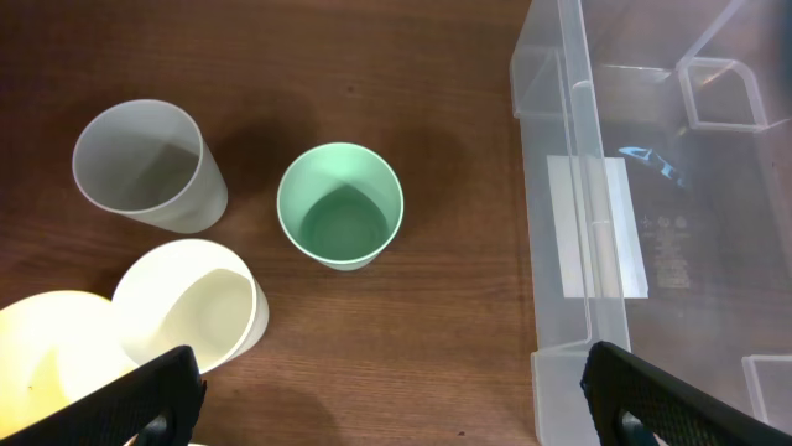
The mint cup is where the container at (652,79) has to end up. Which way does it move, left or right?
left

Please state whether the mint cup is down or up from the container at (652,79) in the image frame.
down

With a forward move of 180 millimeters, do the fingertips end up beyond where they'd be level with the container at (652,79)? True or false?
False

